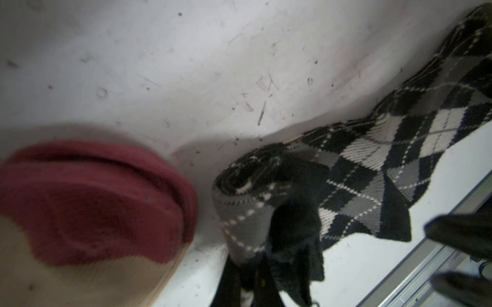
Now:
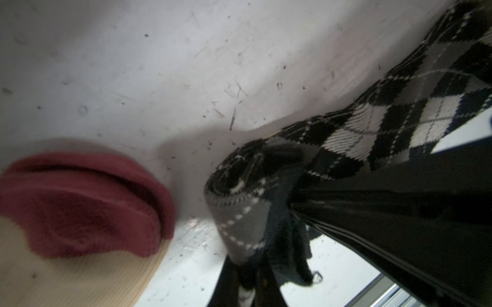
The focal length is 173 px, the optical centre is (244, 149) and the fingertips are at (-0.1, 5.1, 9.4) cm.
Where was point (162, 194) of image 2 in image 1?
[188, 193]
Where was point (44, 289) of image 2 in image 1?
[44, 303]
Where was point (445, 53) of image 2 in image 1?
[456, 67]
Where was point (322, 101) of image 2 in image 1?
[348, 99]
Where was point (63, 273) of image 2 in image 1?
[69, 283]
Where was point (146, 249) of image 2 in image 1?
[166, 254]
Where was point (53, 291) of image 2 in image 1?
[54, 304]
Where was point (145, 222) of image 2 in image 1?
[171, 224]
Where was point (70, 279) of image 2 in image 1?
[77, 290]
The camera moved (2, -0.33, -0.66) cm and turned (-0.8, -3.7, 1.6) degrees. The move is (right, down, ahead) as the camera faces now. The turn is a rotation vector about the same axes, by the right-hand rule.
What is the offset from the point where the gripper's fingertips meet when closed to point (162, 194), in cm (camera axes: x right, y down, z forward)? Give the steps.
In image 1: (188, 193)
Lens distortion: small
With the camera's turn undone = (188, 193) rotated by (0.8, 3.7, -1.6) degrees = (201, 191)
Disparity in x = 201 - 162 = 39 px
Pixels from centre = 201 - 244 = -43 px
Depth = (focal length · move right - pixels from centre · move ahead) / disparity = (173 · 2 - (-43) · (-0.66)) / 39 = (346 - 28.38) / 39 = 317.62 / 39 = 8.1 cm
Right of the camera = (x - centre x) · depth / focal length = (162 - 244) · 8.1 / 173 = -3.8 cm
Down from the camera = (y - centre y) · depth / focal length = (194 - 149) · 8.1 / 173 = 2.1 cm
Offset = (right, down, depth) - fingertips = (-3.8, 2.1, 8.1) - (-0.1, 5.1, 9.4) = (-3.7, -3.0, -1.3) cm
Between the fingers? no
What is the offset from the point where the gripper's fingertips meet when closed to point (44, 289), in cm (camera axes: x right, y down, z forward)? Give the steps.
In image 1: (44, 303)
Lens distortion: small
With the camera's turn undone = (44, 303) rotated by (0.8, 3.7, -1.6) degrees = (74, 294)
Disparity in x = 74 - 44 = 30 px
Pixels from centre = 74 - 244 = -170 px
Depth = (focal length · move right - pixels from centre · move ahead) / disparity = (173 · 2 - (-170) · (-0.66)) / 30 = (346 - 112.2) / 30 = 233.8 / 30 = 7.8 cm
Right of the camera ≈ -9.0 cm
Down from the camera ≈ 5.9 cm
Offset = (right, down, depth) - fingertips = (-9.0, 5.9, 7.8) - (-0.1, 5.1, 9.4) = (-8.9, 0.8, -1.6) cm
Between the fingers? no
